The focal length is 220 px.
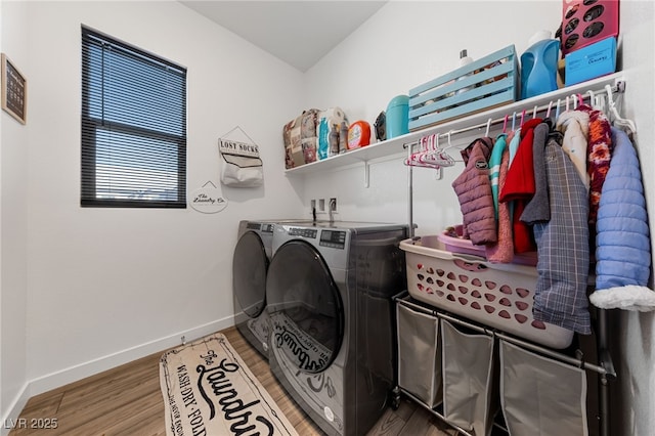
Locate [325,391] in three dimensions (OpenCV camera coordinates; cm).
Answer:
(-1, 81, 103)

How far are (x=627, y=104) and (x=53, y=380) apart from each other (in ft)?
9.74

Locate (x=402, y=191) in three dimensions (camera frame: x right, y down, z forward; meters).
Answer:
(0.56, -0.20, 1.66)

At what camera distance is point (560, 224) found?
59 cm

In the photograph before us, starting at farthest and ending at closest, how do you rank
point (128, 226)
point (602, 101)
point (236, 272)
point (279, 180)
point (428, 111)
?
point (279, 180), point (236, 272), point (128, 226), point (428, 111), point (602, 101)

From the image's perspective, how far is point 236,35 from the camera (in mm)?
2061

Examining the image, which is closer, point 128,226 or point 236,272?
point 128,226

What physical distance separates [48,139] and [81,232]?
0.57 m

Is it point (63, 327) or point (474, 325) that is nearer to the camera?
point (474, 325)

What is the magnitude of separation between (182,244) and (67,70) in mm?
1261

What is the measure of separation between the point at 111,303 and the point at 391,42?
109 inches

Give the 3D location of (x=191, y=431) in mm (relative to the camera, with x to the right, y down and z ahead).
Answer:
(-639, 1006, 1046)

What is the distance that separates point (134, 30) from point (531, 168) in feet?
8.17

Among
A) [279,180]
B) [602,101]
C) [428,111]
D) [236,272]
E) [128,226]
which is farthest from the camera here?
[279,180]

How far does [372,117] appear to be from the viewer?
1.86 meters

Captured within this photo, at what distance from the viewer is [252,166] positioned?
80.6 inches

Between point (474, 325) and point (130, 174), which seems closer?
point (474, 325)

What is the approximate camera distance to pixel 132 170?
157cm

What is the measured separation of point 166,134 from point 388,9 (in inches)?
78.2

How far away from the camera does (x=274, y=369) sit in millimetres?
1368

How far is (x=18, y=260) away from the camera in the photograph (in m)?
1.16

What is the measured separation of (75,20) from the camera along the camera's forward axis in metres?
1.38

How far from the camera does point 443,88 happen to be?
1.12 metres
